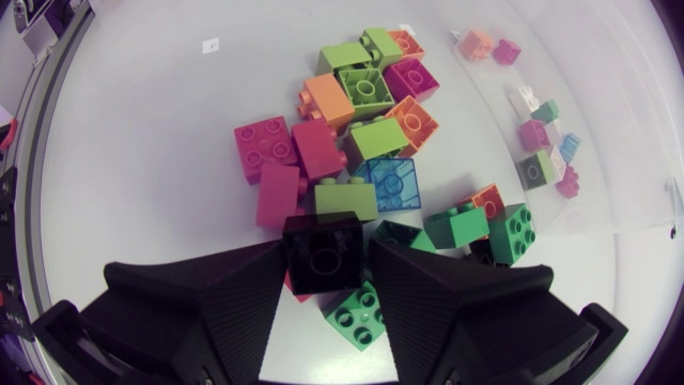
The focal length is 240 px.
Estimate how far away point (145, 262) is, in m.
0.117
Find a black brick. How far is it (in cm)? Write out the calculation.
Pixel: (322, 248)
Endpoints: (284, 258), (363, 250)
Span in pixels = √((363 − 284)² + (258 − 250)²) = 79 px
Actual span ≈ 3.3 cm
Distance = focal length × actual span / span in pixels = 240 × 3.3 / 79 = 10.0 cm
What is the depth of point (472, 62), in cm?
20.0
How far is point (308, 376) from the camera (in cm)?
11.7
